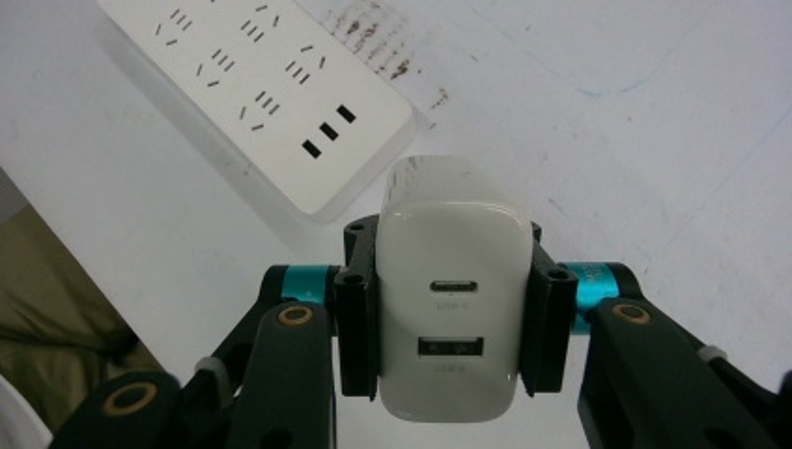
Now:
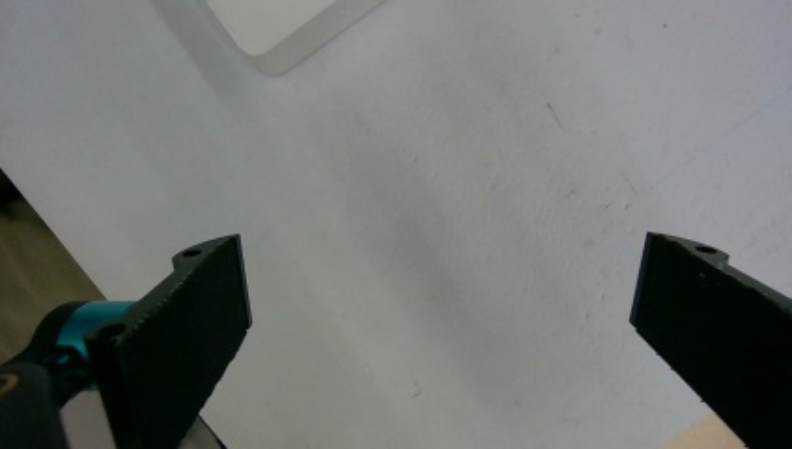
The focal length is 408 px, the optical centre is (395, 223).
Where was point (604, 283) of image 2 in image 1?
hidden
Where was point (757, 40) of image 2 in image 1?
[712, 114]
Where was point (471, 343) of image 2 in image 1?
[536, 424]
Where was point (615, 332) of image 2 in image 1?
hidden
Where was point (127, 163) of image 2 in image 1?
[223, 311]
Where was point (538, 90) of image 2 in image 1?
[539, 190]
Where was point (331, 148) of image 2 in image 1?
hidden
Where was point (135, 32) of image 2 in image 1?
[223, 211]
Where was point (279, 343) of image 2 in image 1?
out of view
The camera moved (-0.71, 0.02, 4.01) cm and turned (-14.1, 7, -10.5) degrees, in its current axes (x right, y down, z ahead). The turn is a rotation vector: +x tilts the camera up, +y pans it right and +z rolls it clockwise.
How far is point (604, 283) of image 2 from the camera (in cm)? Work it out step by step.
Match in image 1: hidden, so can't triangulate
Depth ≈ 20.8 cm
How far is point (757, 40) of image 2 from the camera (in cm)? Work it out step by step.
Match in image 1: (712, 114)
Lens distortion: small
With the camera's turn undone = (712, 114) rotated by (14.1, -7, 10.5) degrees = (682, 70)
Parallax in x = 682 − 757 = -75 px
Pixels from centre = 682 − 395 = 287 px
Depth = (focal length × move right − pixels from centre × move ahead) / parallax = (408 × (-0.71) − 287 × 4.01) / (-75) = (-289.68 − 1150.87) / (-75) = -1440.55 / (-75) = 19.2 cm
